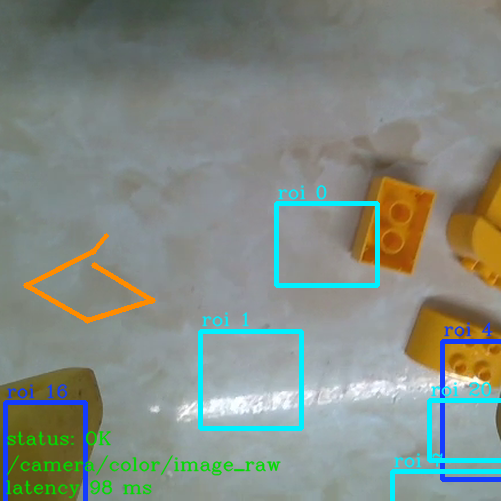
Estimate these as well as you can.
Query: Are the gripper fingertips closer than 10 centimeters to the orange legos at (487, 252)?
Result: No.
